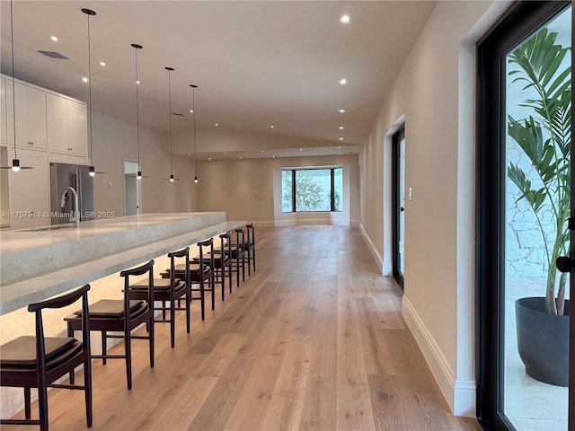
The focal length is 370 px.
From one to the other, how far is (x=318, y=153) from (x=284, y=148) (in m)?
1.90

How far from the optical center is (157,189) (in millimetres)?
10898

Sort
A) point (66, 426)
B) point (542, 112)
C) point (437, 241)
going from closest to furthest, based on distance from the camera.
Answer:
point (542, 112) → point (66, 426) → point (437, 241)

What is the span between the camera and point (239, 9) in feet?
10.1

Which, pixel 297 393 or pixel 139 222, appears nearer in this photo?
pixel 297 393

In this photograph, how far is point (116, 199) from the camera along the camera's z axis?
880 cm

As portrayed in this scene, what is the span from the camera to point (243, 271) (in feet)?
18.6

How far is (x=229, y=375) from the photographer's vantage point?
267cm

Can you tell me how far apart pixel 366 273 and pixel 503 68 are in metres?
4.37

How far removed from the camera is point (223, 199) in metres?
14.3

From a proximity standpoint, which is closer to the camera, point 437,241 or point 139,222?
point 437,241

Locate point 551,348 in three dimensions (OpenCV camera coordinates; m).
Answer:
(1.14, 0.58, 1.62)

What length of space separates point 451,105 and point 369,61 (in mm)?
2065

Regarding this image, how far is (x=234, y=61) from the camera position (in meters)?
4.47

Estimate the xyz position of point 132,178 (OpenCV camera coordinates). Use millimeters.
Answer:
(-4278, -1029, 10320)

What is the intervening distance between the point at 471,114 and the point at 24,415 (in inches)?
123

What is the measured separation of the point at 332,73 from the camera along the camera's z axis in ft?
15.1

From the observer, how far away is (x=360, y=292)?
486 centimetres

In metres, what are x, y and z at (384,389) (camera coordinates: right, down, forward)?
(0.64, 1.14, 2.45)

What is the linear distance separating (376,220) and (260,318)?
375cm

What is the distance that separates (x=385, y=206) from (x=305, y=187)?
30.0ft

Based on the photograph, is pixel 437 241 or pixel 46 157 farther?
pixel 46 157

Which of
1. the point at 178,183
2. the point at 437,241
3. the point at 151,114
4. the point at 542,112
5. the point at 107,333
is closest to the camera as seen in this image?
the point at 542,112
